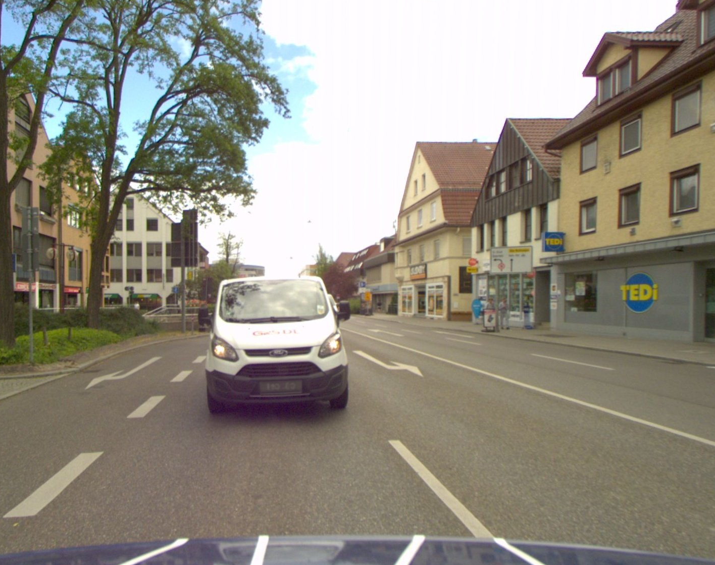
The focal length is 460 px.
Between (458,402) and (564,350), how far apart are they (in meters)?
10.6

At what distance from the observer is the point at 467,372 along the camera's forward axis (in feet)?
34.6

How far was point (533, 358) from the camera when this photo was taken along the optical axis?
45.2 feet

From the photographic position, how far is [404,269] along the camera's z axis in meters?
46.5

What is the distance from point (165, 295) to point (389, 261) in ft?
98.7

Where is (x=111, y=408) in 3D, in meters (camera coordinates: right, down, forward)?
(-4.06, 2.07, 6.81)

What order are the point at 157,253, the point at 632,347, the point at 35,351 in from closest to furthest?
the point at 35,351
the point at 632,347
the point at 157,253

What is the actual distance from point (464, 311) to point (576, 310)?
1366 centimetres

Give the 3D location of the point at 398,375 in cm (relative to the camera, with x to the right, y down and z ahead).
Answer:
(75, 200, 1010)

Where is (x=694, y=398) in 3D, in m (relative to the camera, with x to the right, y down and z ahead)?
(5.21, 1.89, 8.57)

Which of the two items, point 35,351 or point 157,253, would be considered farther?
point 157,253

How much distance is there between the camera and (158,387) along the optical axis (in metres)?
8.66

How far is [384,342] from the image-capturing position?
703 inches

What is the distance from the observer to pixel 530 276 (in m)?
25.8

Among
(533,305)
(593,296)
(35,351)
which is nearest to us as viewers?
(35,351)

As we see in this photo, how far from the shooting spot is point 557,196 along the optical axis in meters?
24.2

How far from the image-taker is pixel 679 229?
17.9 metres

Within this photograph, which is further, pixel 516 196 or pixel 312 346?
pixel 516 196

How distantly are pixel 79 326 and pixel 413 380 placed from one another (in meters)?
15.4

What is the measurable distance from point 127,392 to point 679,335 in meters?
17.6

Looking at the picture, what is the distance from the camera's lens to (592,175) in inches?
872

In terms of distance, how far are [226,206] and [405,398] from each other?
15.3 meters

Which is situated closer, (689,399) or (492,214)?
(689,399)
